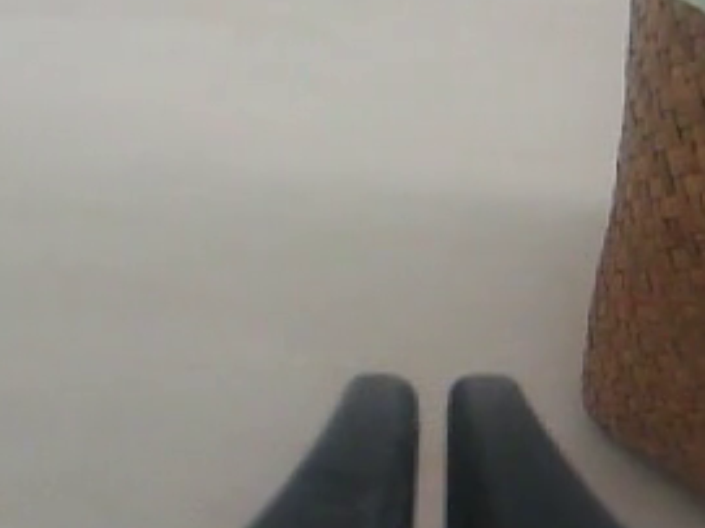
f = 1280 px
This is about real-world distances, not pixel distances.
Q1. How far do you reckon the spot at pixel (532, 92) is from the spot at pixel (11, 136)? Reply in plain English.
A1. approx 8.5 inches

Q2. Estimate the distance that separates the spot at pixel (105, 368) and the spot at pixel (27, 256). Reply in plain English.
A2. About 2.6 inches.

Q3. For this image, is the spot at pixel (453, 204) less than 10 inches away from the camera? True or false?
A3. false

